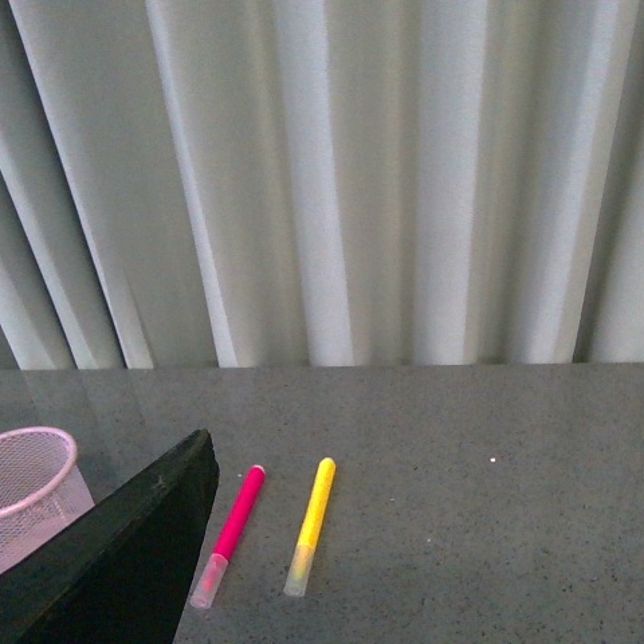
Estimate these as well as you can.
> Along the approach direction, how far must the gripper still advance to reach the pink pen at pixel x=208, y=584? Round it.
It's 17 cm.
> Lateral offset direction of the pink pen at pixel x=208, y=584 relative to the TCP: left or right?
Easy: left.
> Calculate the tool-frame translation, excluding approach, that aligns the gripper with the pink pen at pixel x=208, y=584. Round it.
Shift 14 cm left and 29 cm down.
